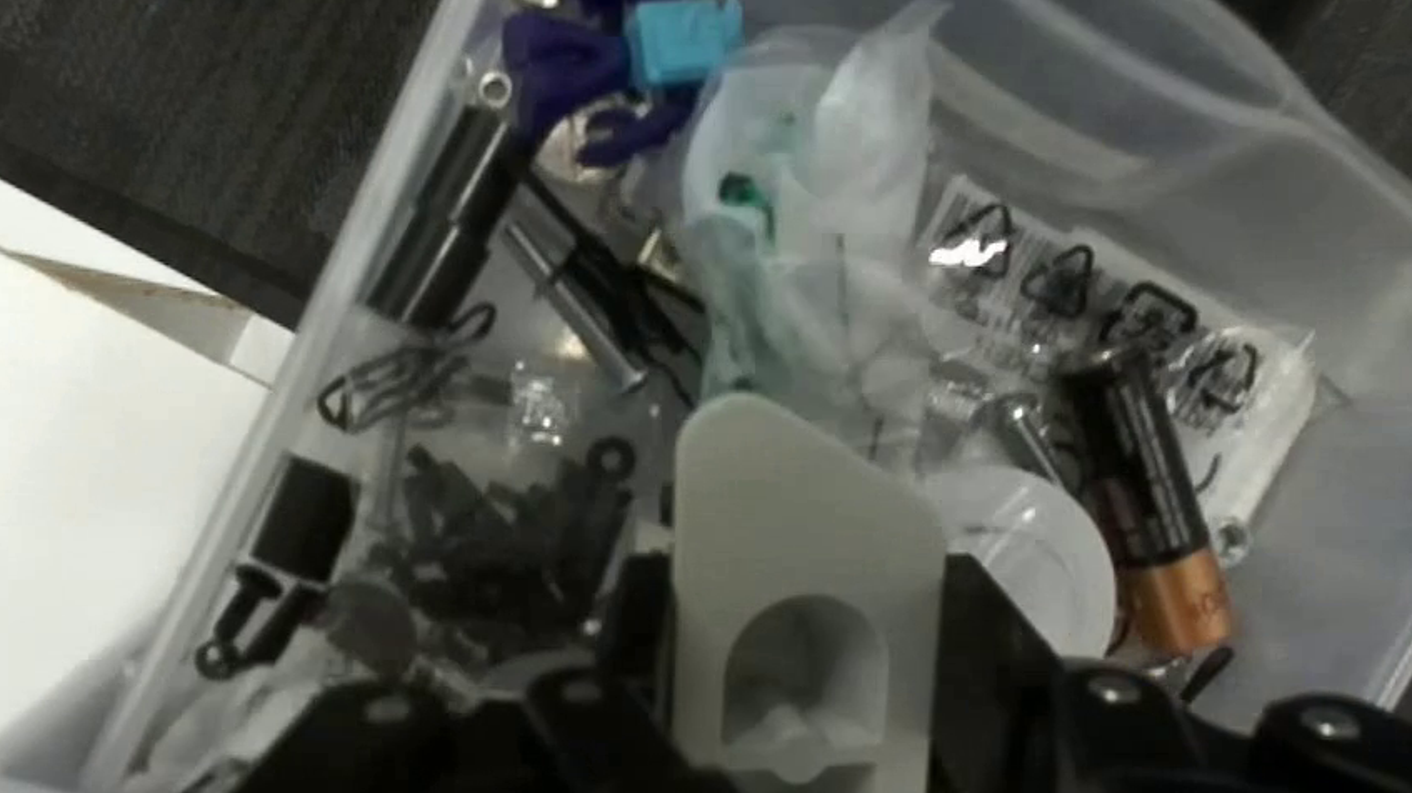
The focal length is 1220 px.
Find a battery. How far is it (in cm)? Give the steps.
Location: (1142, 495)
Edge pixels: (1094, 353), (1192, 652)
Size in the image = √((1192 − 1094)² + (652 − 353)²) = 315 px
Real size ≈ 4.9 cm
Distance = focal length × real size ÷ size in the image = 1220 × 4.9 ÷ 315 = 19.0 cm
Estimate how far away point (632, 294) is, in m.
0.182
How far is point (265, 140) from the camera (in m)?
1.032
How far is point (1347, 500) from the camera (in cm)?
18.5
